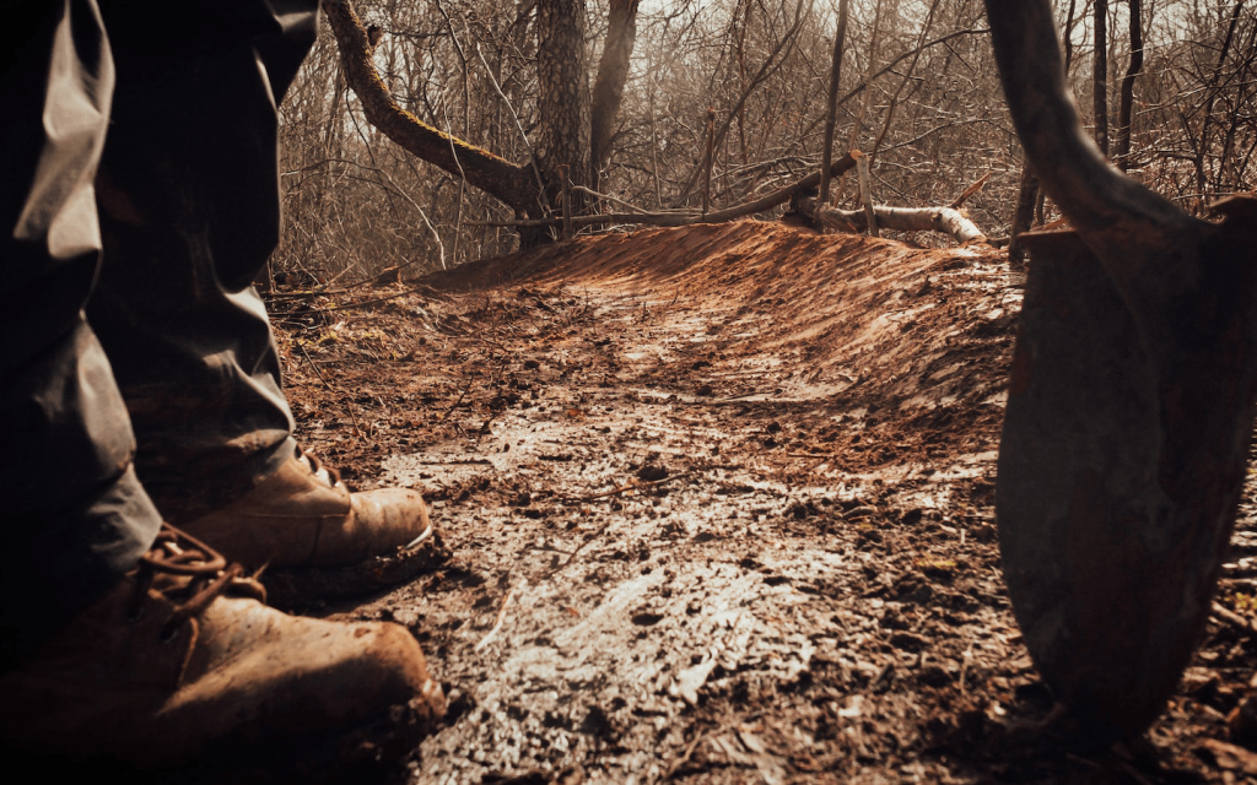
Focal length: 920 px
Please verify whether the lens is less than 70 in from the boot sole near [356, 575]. yes
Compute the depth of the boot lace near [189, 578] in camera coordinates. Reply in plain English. The boot lace near [189, 578] lies at roughly 25.0 in from the camera.
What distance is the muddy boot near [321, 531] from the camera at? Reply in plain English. Judging by eye, the muddy boot near [321, 531] is 30.5 in from the camera.
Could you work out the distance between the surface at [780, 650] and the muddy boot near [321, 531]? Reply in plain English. From the surface at [780, 650] to the muddy boot near [321, 531] it is 15.3 in.
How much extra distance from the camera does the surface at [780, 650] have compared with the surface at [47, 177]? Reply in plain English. In this image, the surface at [780, 650] is behind the surface at [47, 177] by roughly 5.2 in.
